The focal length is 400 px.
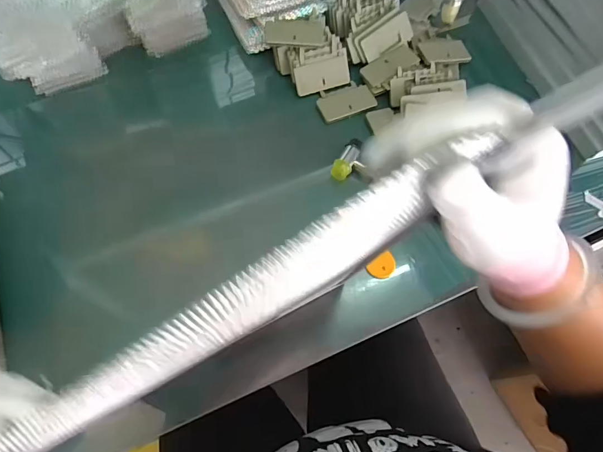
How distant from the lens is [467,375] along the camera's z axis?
3.831 ft

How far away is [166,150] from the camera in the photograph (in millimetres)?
730

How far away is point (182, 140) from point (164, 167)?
0.061 m

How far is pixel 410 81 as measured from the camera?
0.606m

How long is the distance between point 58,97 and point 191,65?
215 mm

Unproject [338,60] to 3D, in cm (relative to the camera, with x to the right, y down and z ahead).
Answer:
(5.5, -24.8, 61.6)

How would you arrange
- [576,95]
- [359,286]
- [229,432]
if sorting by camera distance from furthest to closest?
1. [229,432]
2. [359,286]
3. [576,95]

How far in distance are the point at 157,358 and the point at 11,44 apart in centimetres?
49.7

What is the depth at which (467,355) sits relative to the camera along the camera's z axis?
1.168 meters

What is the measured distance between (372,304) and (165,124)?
47.8 centimetres

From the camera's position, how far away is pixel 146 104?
27.00 inches

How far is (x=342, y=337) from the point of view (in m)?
0.567

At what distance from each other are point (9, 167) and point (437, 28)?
3.146ft

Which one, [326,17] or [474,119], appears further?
[326,17]

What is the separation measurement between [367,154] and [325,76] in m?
0.450

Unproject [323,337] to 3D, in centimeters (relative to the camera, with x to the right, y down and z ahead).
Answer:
(3.1, 16.0, 56.6)

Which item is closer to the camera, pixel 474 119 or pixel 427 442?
pixel 474 119

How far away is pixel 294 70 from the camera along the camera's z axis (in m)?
0.601

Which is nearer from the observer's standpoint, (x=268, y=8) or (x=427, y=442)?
(x=427, y=442)

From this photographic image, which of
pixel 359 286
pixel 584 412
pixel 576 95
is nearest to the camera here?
pixel 576 95

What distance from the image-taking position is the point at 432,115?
0.184 m

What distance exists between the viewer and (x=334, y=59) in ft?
2.011

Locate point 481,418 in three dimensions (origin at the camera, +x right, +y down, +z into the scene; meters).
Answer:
(0.512, 0.550, 1.129)
